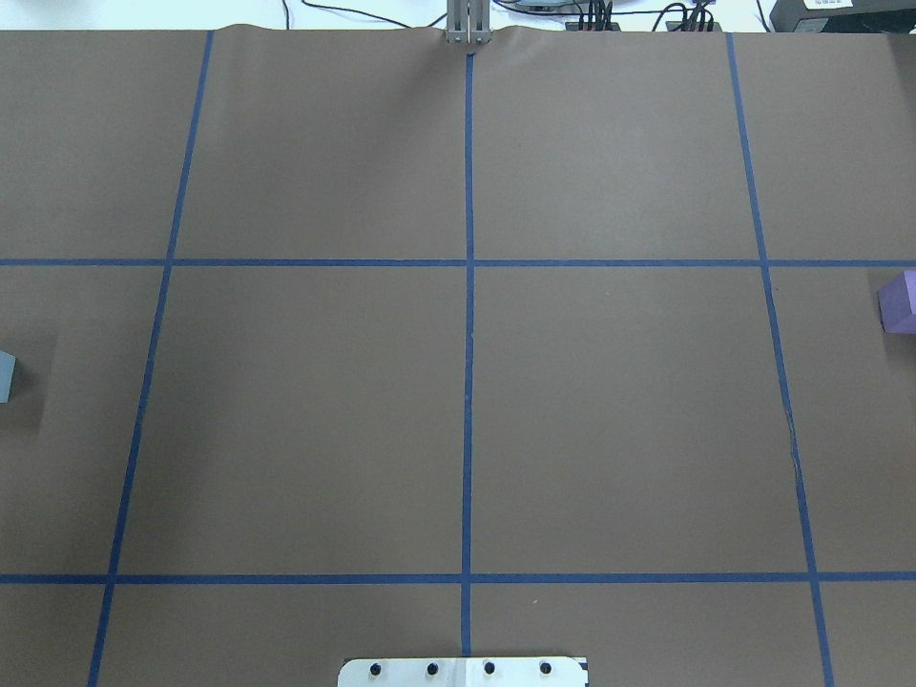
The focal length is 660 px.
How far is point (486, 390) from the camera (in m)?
0.833
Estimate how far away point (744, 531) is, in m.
0.784
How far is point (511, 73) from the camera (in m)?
1.017
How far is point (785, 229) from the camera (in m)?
0.929
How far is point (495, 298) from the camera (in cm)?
88.7
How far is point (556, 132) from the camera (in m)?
0.979
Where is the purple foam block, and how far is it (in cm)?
(915, 301), 82.1 cm
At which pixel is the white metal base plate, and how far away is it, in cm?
(468, 672), 70.5 cm
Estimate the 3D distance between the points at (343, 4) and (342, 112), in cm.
35.0
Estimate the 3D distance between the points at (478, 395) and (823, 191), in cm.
57.5
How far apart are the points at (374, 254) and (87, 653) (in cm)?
57.0
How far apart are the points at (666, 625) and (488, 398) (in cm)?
33.0
